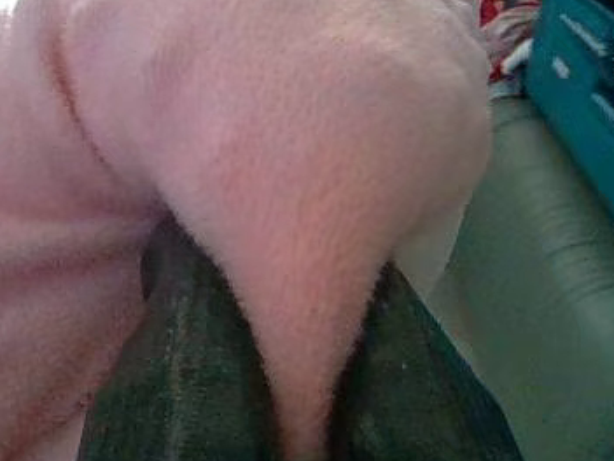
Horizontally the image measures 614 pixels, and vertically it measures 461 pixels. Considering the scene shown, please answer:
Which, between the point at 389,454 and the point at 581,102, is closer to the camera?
the point at 389,454

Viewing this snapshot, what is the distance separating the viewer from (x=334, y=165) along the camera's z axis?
6.9 centimetres

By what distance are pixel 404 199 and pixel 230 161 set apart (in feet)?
0.058

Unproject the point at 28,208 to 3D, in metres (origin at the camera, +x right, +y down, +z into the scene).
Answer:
(-0.040, -0.003, 0.098)

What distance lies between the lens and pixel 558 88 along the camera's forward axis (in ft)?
3.216

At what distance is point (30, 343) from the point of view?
0.304ft

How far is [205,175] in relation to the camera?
72mm

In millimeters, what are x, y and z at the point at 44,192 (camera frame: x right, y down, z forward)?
(-37, -5, 96)

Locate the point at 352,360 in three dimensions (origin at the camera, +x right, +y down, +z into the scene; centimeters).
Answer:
(0.4, 1.1, 6.5)

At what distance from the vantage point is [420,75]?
79 millimetres

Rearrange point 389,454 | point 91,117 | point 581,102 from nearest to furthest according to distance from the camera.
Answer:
point 389,454
point 91,117
point 581,102

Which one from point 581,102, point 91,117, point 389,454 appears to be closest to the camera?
point 389,454

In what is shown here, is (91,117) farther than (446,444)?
Yes

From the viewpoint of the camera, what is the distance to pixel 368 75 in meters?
0.073

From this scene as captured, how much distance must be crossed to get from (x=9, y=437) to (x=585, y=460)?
0.692 metres

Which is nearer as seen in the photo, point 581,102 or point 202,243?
point 202,243

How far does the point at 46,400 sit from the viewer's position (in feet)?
0.301

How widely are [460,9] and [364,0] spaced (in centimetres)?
3.5

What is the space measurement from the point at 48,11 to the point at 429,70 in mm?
55

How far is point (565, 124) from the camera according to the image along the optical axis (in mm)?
949

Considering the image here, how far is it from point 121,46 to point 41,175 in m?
0.023

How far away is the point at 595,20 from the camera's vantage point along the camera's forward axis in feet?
2.926

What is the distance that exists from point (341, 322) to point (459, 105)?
3.2 centimetres
